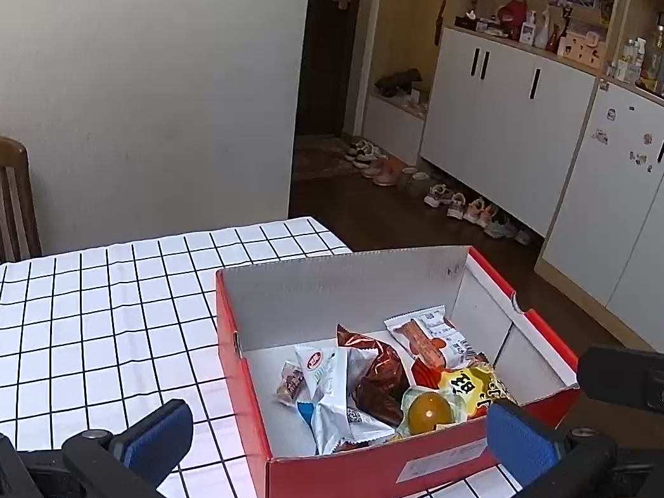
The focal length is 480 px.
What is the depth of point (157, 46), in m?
1.027
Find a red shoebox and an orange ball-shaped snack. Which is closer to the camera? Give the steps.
Red shoebox: pixel (273, 306), depth: about 46.3 cm
Orange ball-shaped snack: pixel (427, 412), depth: about 36.8 cm
Compare the depths: 36.8 < 46.3
Closer: orange ball-shaped snack
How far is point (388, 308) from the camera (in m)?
0.522
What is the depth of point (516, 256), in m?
2.230
